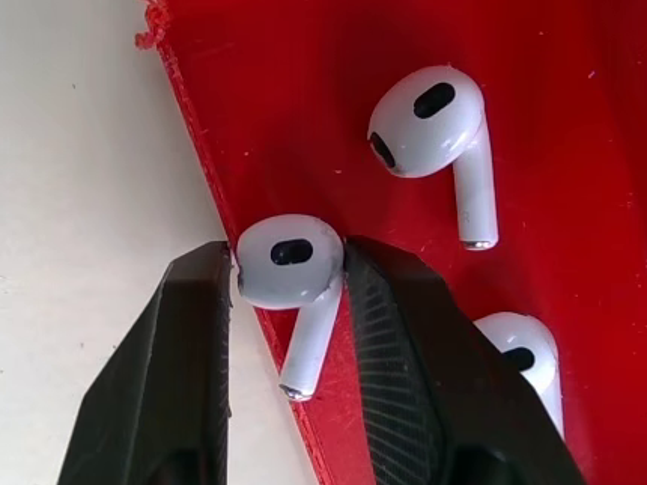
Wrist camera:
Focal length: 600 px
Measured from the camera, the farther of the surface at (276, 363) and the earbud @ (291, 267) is the surface at (276, 363).
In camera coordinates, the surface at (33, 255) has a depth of 112mm.
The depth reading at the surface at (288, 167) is 113mm.
